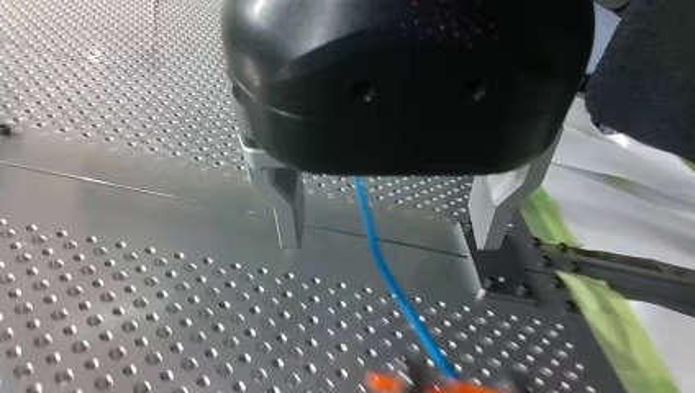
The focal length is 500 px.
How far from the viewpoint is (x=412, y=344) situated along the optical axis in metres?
0.345

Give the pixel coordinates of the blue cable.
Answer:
(394, 284)

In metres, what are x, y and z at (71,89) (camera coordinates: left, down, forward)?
(0.294, -0.128, 0.521)

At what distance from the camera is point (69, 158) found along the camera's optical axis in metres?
0.422

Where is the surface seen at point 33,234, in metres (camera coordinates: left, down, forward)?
(0.217, 0.016, 0.340)

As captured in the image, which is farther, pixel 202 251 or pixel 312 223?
pixel 312 223

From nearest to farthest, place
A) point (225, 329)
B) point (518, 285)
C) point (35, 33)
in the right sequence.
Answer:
point (225, 329) < point (518, 285) < point (35, 33)

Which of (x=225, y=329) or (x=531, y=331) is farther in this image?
(x=531, y=331)

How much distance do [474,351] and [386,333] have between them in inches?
2.60

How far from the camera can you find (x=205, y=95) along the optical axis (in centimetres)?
59.0

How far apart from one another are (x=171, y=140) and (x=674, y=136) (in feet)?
2.829

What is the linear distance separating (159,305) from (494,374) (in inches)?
8.92

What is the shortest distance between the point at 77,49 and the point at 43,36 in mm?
51

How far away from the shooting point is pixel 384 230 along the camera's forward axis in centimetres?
45.3

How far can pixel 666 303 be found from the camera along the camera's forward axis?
47.4cm

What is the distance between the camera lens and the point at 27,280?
308 millimetres

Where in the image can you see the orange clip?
(425, 383)

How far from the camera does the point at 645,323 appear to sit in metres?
0.428

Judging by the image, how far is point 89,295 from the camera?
1.019 feet
